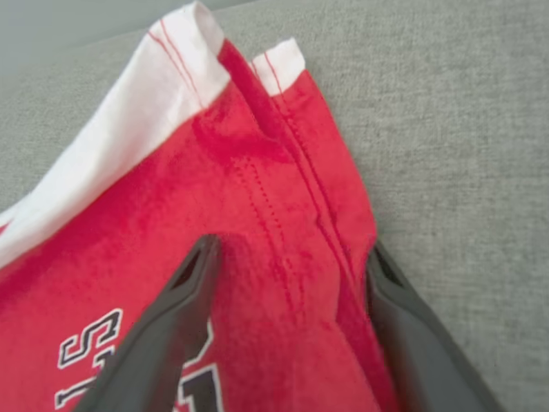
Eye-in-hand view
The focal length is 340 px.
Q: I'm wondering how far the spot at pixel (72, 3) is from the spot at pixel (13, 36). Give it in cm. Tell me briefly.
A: It comes to 21.5 centimetres.
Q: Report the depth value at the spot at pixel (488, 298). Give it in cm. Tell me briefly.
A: Estimated at 8.0 centimetres.
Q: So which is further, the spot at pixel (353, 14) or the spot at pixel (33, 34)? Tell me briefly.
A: Probably the spot at pixel (33, 34).
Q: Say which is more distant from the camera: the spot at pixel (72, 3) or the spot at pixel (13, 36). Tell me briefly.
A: My answer is the spot at pixel (13, 36).
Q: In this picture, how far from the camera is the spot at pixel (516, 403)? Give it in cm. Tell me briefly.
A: About 7.2 centimetres.
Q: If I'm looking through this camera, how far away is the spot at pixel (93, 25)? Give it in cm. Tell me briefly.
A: It's about 59.1 centimetres away.
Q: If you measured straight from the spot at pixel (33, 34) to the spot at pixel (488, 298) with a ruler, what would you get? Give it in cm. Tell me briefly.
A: That's roughly 82.9 centimetres.
